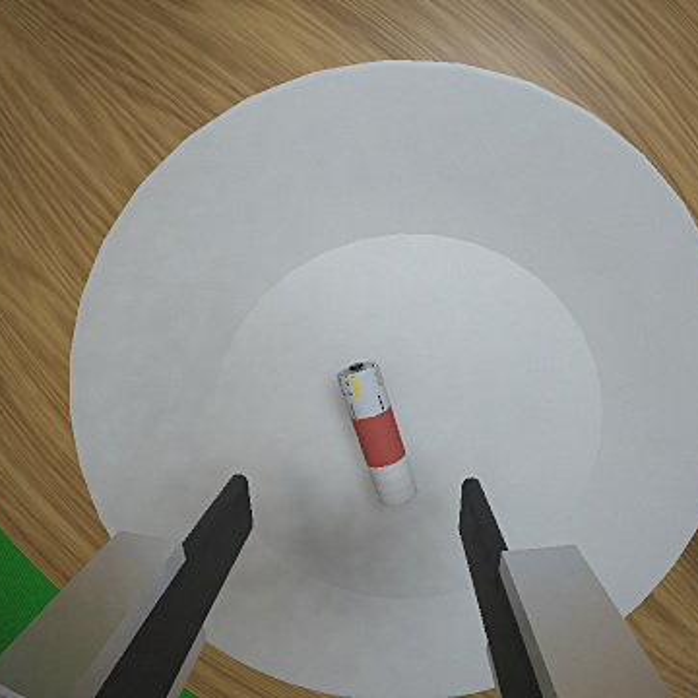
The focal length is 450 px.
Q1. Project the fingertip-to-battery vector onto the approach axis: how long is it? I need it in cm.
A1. 2.4

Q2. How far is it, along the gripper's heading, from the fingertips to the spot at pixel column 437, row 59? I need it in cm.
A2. 3.9

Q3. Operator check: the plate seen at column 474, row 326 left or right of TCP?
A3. right

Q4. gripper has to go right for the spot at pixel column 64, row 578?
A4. no

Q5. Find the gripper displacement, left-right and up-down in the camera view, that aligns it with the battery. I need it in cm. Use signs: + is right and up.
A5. 0.6, 1.4

